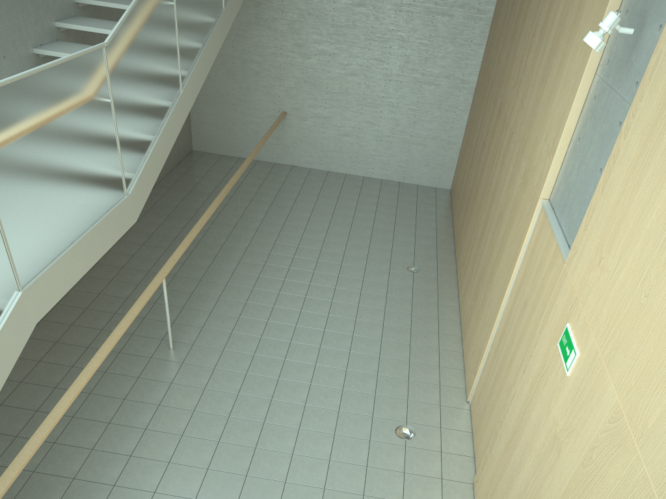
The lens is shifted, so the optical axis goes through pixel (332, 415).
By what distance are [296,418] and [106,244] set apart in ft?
6.93

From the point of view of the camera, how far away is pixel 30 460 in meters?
4.40

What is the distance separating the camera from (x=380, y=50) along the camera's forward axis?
8.60 metres

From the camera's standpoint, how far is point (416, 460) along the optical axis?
483 centimetres

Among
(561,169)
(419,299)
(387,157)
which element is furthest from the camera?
(387,157)

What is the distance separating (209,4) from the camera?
5455mm

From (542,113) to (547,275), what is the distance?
64.9 inches

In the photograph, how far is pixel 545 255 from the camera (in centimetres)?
386

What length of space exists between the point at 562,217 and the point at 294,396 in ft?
8.96

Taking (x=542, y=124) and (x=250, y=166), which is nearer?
(x=542, y=124)

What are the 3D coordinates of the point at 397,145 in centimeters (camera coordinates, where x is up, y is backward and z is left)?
(462, -949, -110)

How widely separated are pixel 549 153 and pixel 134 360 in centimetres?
405

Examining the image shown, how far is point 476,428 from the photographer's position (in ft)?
16.6

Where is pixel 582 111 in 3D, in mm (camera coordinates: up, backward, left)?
(2038, -3709, -1674)

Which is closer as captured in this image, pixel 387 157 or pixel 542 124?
pixel 542 124

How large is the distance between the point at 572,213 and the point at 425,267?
404 centimetres

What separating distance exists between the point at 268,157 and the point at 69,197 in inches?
280

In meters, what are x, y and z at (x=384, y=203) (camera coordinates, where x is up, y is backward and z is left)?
(3.48, -9.08, -0.85)

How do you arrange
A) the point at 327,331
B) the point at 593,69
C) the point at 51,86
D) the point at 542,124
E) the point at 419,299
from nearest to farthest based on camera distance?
the point at 51,86, the point at 593,69, the point at 542,124, the point at 327,331, the point at 419,299

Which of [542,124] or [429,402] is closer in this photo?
[542,124]

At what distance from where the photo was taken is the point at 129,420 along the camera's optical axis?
484 centimetres

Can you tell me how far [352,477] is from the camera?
15.1ft

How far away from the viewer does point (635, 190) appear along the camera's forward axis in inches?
101
